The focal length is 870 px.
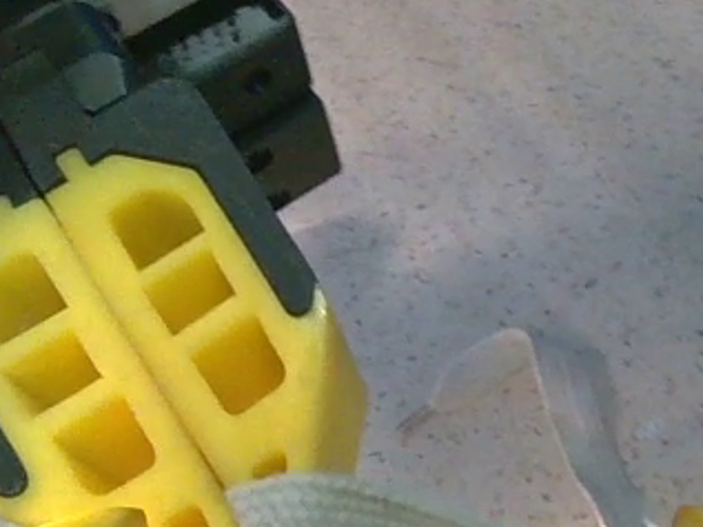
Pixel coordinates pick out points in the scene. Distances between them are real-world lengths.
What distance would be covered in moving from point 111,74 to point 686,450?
0.755 ft

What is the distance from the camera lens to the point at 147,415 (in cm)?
11.5

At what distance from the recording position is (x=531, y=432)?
313mm

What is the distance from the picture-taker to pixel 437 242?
38.3 centimetres

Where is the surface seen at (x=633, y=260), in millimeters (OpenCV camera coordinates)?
(109, -1, 330)

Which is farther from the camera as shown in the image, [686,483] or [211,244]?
[686,483]

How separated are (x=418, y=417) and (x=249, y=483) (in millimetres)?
233

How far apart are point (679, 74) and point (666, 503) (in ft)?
0.61

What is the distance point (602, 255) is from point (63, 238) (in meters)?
0.26

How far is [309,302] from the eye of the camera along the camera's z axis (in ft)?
0.39

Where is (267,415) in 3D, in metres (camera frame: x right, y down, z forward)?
(-0.011, 0.020, 0.115)

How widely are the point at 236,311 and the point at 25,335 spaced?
0.091 feet

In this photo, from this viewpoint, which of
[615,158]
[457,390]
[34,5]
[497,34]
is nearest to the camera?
[34,5]

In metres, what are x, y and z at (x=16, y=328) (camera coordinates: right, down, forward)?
(-0.046, 0.009, 0.123)

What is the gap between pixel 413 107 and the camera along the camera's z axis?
43.9 cm

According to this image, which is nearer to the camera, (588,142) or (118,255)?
(118,255)

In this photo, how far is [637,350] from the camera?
12.18 inches

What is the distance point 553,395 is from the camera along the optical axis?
31.6 cm

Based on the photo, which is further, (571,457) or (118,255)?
(571,457)

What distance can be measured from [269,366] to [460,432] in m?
0.22

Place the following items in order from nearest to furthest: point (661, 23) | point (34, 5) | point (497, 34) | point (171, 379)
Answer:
point (171, 379) → point (34, 5) → point (661, 23) → point (497, 34)

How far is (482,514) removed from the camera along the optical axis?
0.31 meters

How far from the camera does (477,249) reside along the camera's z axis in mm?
370
